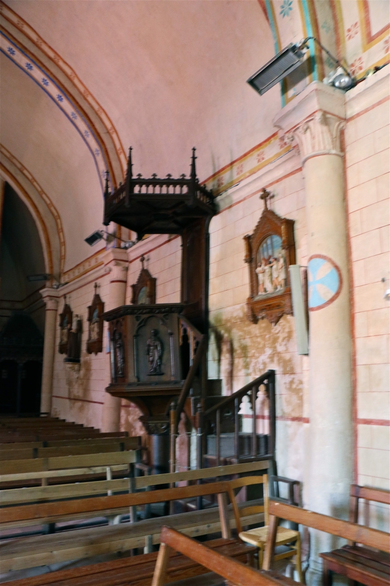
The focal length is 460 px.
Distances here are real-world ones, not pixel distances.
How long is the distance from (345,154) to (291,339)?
185 cm

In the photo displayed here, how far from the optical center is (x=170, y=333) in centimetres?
564

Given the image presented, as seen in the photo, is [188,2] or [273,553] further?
[188,2]

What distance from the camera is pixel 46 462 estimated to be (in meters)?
3.61

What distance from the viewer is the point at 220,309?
591cm

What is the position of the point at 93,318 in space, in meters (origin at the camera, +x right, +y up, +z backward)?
(-2.14, -0.54, -9.72)

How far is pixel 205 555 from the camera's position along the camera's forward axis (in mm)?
1752

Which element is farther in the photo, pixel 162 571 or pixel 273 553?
pixel 273 553

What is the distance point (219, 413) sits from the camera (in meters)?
4.51

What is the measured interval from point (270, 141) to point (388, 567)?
14.5 ft

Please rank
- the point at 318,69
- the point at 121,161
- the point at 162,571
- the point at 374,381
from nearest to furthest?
the point at 162,571
the point at 374,381
the point at 318,69
the point at 121,161

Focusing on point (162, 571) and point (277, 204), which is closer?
point (162, 571)

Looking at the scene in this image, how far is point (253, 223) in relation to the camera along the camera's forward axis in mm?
5555

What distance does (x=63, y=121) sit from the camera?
9.44 meters

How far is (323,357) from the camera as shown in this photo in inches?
152

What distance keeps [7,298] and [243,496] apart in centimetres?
1374

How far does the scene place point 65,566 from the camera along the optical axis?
3.32m

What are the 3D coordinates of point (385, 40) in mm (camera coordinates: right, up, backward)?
(1663, 2190, -4000)

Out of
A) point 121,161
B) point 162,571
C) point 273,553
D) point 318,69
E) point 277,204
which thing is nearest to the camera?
point 162,571

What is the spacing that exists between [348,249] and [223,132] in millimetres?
3082

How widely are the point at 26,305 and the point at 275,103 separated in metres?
12.6

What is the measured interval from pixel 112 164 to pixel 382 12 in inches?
224

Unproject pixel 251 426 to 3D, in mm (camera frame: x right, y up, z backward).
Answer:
(615, -1451, -5012)
